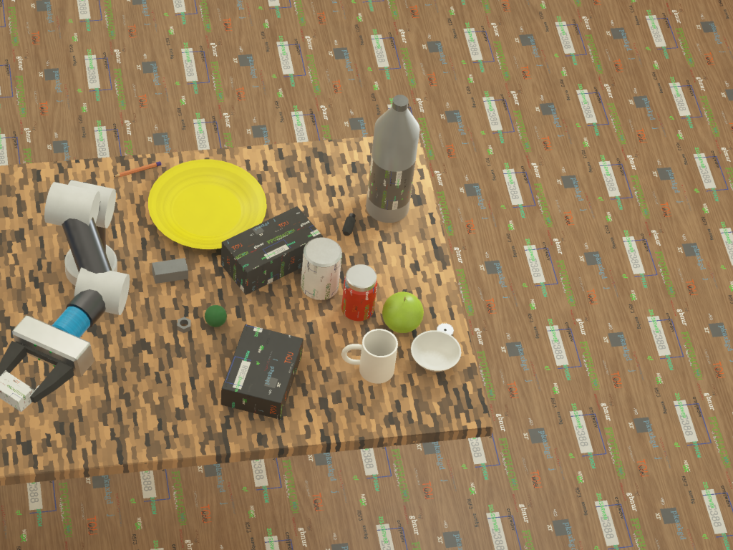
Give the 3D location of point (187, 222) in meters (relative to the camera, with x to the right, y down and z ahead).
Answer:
(-0.355, -0.105, 4.556)

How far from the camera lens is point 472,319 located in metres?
5.370

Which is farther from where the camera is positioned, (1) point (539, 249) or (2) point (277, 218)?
(1) point (539, 249)

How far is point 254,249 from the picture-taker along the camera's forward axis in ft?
14.560

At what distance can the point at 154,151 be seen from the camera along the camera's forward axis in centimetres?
562.6

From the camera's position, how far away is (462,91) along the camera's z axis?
583.2cm

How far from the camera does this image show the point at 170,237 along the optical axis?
4502 millimetres

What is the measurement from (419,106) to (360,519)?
1.252m

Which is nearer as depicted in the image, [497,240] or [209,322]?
[209,322]

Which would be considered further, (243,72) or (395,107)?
(243,72)

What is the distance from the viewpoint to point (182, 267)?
14.608ft

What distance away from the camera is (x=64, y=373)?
400.2 cm

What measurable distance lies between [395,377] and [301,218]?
381 millimetres

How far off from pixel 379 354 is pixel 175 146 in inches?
56.45

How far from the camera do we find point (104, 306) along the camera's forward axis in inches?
161.87

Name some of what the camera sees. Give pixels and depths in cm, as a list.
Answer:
- jar [359,292]: 436.5 cm
- can [321,268]: 438.2 cm

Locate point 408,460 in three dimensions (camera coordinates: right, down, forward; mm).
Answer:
(93, 414, 5104)

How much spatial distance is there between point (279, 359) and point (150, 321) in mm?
279
